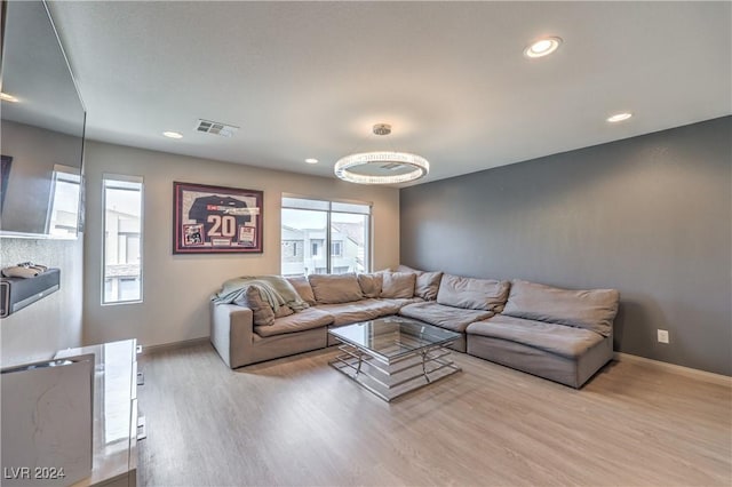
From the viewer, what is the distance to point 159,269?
11.7 ft

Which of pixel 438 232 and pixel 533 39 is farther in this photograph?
pixel 438 232

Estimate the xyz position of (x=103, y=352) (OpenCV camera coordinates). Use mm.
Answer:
(-1936, 806, 2188)

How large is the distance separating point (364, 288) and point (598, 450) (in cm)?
336

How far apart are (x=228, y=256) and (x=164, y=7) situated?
307cm

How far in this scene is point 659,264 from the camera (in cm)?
301

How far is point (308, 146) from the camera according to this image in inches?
135

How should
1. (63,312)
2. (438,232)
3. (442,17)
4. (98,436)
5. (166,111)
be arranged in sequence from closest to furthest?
(98,436), (442,17), (63,312), (166,111), (438,232)

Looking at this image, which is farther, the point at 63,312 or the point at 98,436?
the point at 63,312

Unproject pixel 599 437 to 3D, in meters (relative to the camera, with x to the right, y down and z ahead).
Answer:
(1.52, 1.26, 1.93)

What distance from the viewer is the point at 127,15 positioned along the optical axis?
1.47 metres

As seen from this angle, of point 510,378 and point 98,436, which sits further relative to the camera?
point 510,378

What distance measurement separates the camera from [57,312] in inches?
75.3

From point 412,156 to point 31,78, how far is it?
7.33 ft

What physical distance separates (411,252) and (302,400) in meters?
3.79

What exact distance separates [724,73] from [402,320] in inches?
131

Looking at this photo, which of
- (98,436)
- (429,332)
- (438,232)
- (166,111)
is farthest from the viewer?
(438,232)

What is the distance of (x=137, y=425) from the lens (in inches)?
54.2

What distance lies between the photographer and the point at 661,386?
8.54ft

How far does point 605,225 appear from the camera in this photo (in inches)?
132

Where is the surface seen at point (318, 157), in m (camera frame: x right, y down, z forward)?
(-0.61, -1.11, 3.81)

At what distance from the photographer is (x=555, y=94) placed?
2.23 meters

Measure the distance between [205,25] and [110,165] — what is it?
269 centimetres
